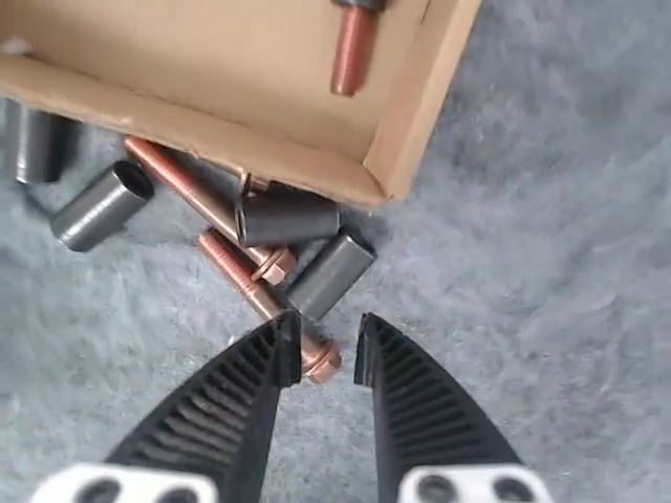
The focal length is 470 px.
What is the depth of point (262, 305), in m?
0.18
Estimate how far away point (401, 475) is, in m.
0.08
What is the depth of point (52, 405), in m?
0.21
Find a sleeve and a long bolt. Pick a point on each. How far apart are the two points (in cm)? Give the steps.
Sleeve: pixel (330, 275), depth ≈ 17.2 cm
Long bolt: pixel (190, 189), depth ≈ 17.2 cm
Difference in the image plane ≈ 6.0 cm
Depth difference = 17.2 − 17.2 = 0.0 cm
Distance = √(difference in the image plane² + depth difference²) = √(6.0² + 0.0²) = 6.0 cm
